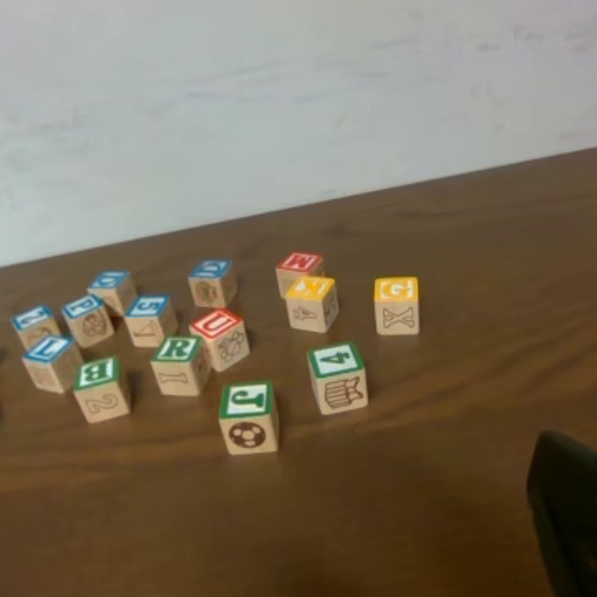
Is the pale block at (179, 365) small enough across to fit a 20 millimetres opening?
(A) No
(B) Yes
(A) No
What is the direct line distance between the pale block at (179, 365) and the yellow block at (393, 289)?
(A) 90 millimetres
(B) 160 millimetres
(B) 160 millimetres
Range to the yellow block at (393, 289)?
(A) 627 millimetres
(B) 385 millimetres
(B) 385 millimetres
